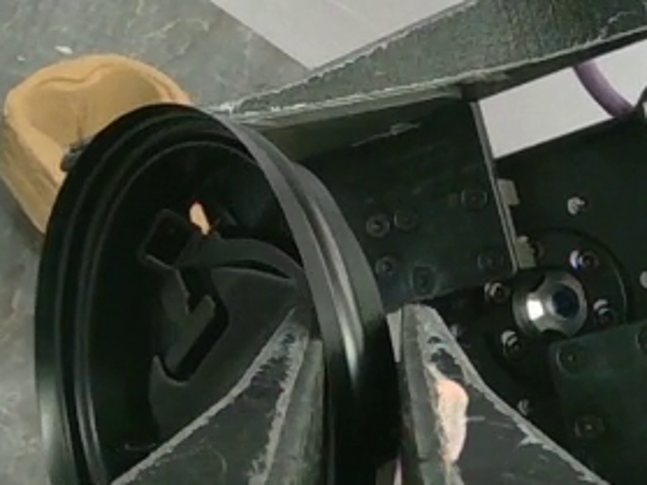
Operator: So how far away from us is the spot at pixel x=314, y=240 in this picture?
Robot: 13.5 centimetres
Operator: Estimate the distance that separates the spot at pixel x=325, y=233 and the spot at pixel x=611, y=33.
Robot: 9.3 centimetres
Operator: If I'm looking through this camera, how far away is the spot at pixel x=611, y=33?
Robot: 19.8 centimetres
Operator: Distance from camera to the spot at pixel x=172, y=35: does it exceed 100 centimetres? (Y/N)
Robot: N
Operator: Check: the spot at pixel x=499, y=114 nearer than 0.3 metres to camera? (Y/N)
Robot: N
